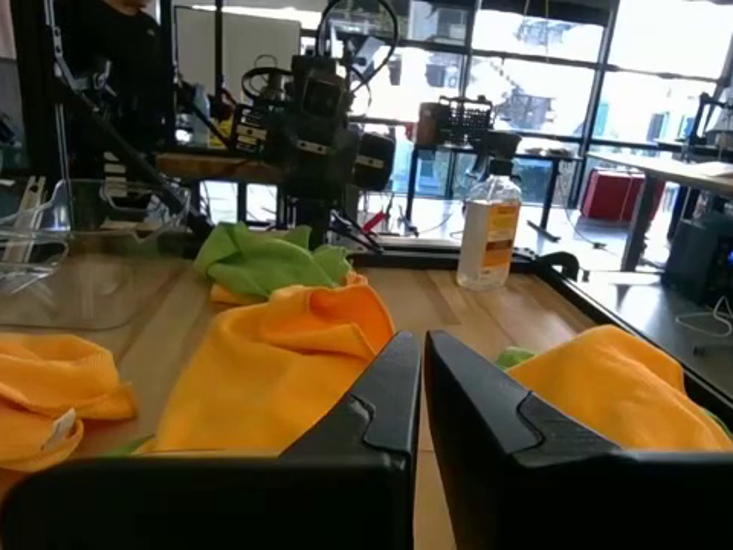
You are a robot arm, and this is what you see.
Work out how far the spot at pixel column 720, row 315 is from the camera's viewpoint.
around 347.4 cm
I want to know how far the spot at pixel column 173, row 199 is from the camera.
around 74.3 cm
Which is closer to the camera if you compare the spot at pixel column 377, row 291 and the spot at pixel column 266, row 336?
the spot at pixel column 266, row 336
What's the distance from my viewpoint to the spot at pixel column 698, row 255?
around 367.0 cm
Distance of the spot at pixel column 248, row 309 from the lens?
around 41.2 cm
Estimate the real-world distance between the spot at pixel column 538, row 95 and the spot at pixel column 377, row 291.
around 422.7 cm
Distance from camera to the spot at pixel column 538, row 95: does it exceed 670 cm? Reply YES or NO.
NO
